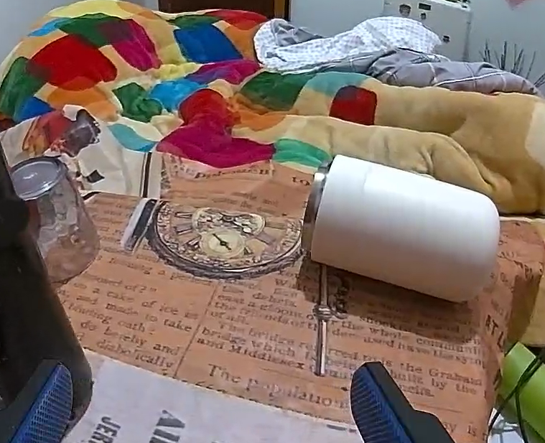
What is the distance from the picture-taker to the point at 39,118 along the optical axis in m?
0.64

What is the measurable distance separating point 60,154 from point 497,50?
203.6cm

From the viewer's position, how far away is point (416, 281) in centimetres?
30.9

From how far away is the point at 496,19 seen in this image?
176.3 cm

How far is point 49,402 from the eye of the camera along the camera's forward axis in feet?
0.31

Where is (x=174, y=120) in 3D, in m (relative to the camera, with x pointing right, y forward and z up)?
(-0.174, 0.778, 0.185)

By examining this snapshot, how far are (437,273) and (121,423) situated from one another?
0.767 ft

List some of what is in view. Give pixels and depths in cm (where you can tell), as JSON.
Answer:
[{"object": "white cup", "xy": [401, 234], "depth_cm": 29.5}, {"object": "clear glass", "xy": [59, 220]}, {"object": "patchwork quilt", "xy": [149, 69], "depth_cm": 87.7}, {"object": "tumbler", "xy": [19, 315], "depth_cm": 18.0}, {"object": "newspaper-covered table", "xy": [257, 428], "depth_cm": 24.9}]

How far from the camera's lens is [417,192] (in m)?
0.30

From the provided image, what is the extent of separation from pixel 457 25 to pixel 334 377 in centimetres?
171.7

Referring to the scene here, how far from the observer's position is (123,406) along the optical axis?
252 millimetres

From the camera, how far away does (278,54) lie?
98.3 centimetres

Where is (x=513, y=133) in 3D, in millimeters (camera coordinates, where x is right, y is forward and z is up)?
(361, 582, 133)

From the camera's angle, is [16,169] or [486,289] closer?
[16,169]

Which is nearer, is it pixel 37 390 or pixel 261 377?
pixel 37 390

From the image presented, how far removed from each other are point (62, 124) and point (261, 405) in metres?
0.52

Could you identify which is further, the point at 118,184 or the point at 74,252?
the point at 118,184

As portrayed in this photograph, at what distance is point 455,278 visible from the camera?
0.969 ft
